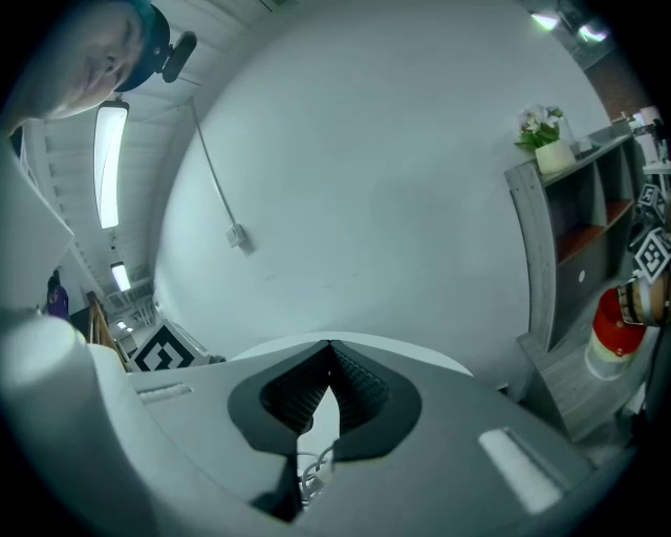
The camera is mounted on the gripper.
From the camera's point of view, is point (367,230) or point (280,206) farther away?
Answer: point (280,206)
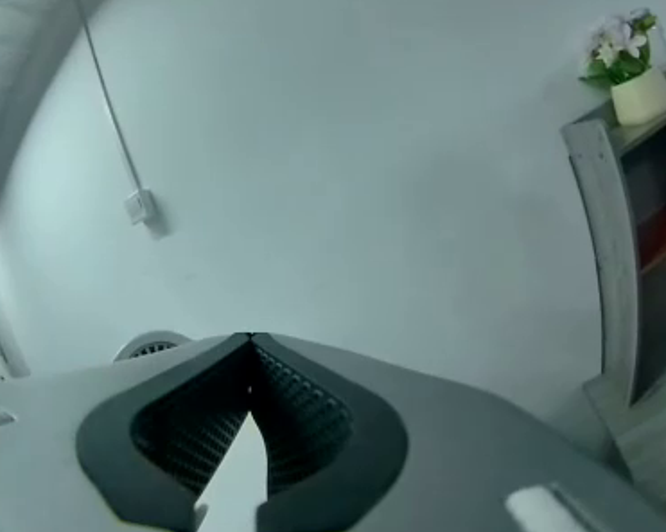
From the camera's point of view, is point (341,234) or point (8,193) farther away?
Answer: point (8,193)
